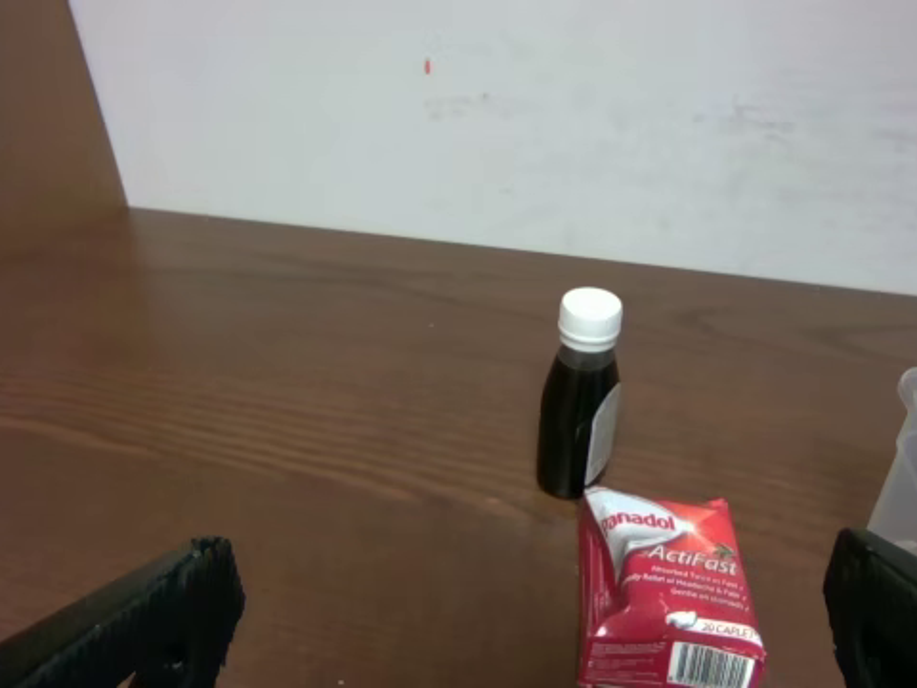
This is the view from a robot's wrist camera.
On the horizontal axis of the image, the gripper is positioned relative to the white cap @ (593, 308) on the left.
In order to be centred horizontally, the packet would have to be shifted to the left.
Sliding the packet over to the white cap @ (593, 308) would move it in the image in this vertical direction: up.
Vertical direction in the photo, the packet to the bottle: up.
To avoid the bottle, the gripper should sidestep left.
